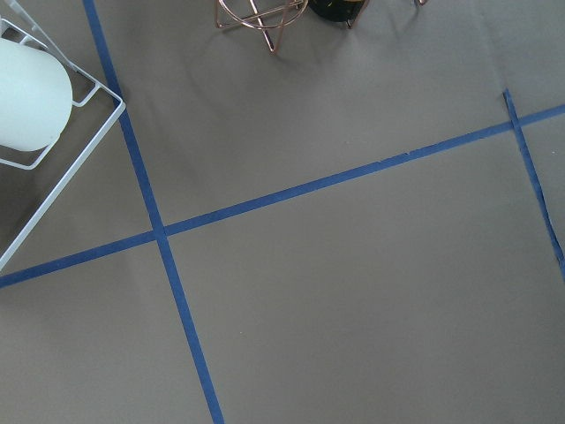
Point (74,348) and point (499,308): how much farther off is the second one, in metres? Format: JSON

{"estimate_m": 0.062}

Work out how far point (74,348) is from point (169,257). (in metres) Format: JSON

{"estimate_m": 0.118}

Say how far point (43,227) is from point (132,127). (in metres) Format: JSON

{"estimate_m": 0.124}

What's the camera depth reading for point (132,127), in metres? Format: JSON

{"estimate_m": 0.399}

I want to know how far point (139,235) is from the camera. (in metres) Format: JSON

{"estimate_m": 0.393}

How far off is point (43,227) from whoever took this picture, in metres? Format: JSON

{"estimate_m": 0.381}

